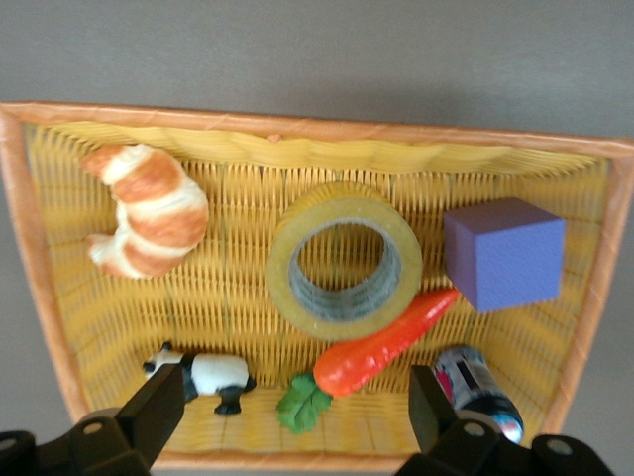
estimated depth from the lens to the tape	328 mm.
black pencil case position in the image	Not found.
